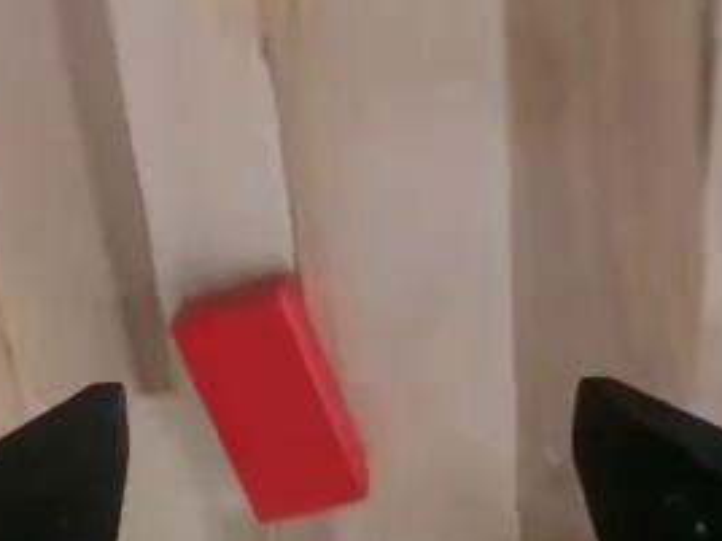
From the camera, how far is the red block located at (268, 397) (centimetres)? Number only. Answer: 21.3
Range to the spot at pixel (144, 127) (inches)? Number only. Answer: 8.1
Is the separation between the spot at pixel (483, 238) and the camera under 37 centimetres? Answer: yes
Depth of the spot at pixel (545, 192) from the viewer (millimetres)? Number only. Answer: 208
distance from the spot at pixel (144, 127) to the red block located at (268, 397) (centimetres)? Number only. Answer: 7.2
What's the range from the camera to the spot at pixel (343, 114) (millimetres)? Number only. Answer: 202
